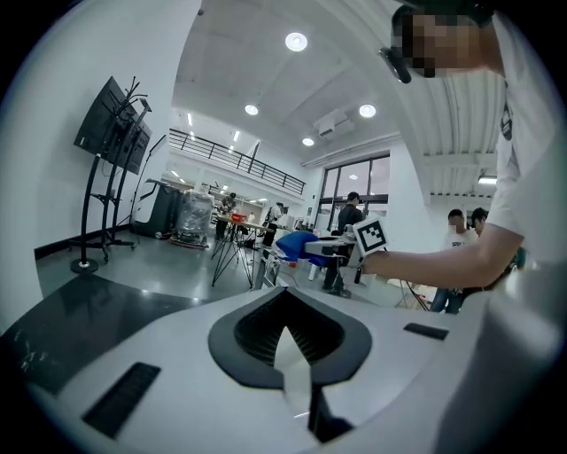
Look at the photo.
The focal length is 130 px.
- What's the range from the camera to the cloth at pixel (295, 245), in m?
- 0.316 m
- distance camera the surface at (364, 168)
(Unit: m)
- 5.237 m
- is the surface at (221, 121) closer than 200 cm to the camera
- no
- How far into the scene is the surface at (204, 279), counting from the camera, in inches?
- 52.8 in
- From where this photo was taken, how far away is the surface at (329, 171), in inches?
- 277.1 in
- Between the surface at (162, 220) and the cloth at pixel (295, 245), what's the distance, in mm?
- 2862 mm
